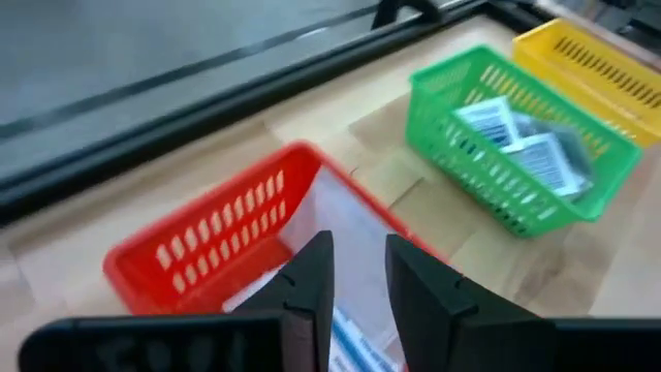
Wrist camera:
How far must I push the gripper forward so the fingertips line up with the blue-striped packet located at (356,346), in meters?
~0.036 meters
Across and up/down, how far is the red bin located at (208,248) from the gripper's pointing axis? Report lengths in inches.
3.0 inches to the left / 1.3 inches down
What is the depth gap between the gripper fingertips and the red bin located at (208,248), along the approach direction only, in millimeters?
~57 millimeters
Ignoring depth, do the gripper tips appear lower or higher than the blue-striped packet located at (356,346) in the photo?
higher
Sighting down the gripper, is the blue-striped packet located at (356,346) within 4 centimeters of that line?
no
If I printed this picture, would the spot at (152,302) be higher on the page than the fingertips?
no
